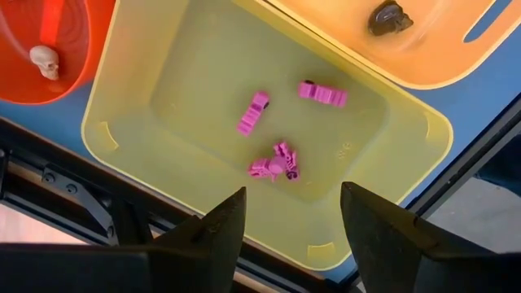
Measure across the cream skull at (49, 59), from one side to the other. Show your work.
Actual size ~ 1.6 cm
Edges: (39, 68), (57, 54)
Apparent size = sqrt((57 - 39)**2 + (68 - 54)**2) = 23 px
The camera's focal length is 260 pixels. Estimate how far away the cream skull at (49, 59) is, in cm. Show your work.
Distance = focal length * actual size / apparent size = 260 * 1.6 / 23 = 18.1 cm
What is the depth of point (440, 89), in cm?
19.2
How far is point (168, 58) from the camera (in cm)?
19.9
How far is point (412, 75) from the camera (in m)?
0.151
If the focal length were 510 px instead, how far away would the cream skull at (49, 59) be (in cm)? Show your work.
Distance = focal length * actual size / apparent size = 510 * 1.6 / 23 = 35.5 cm
